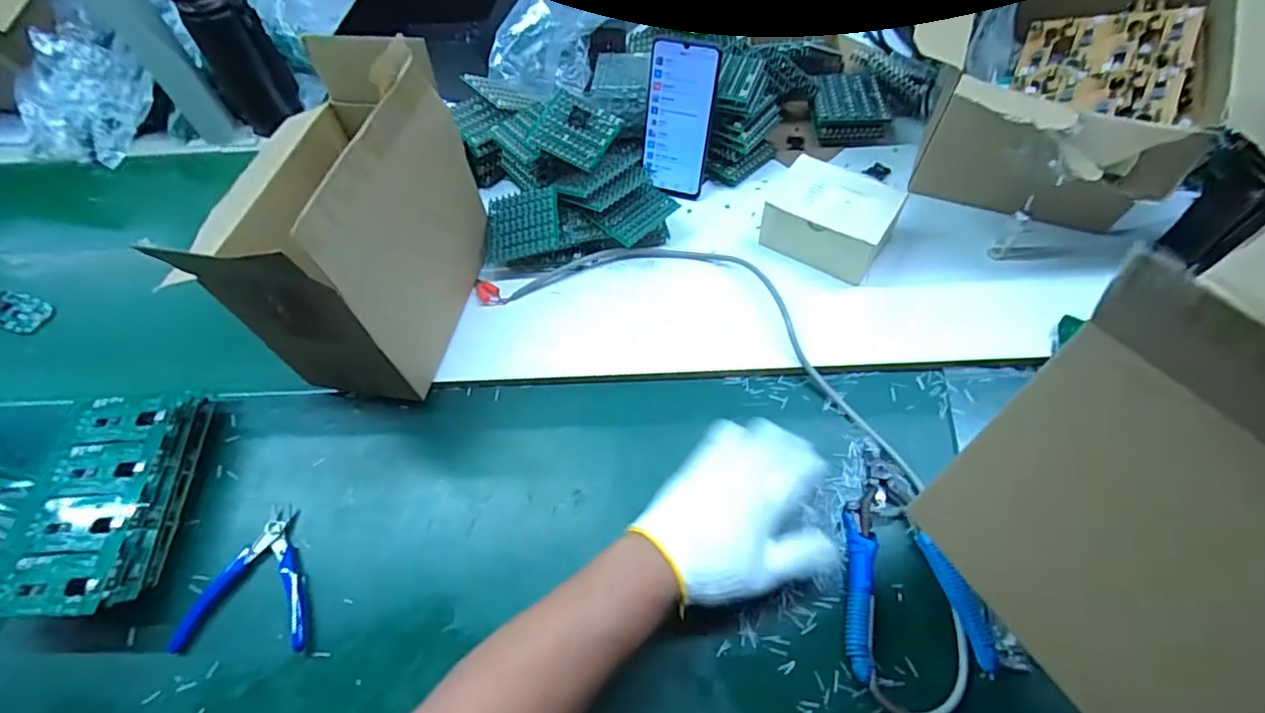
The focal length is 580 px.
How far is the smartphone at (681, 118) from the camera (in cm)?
65.3
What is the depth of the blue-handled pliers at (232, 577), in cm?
49.8
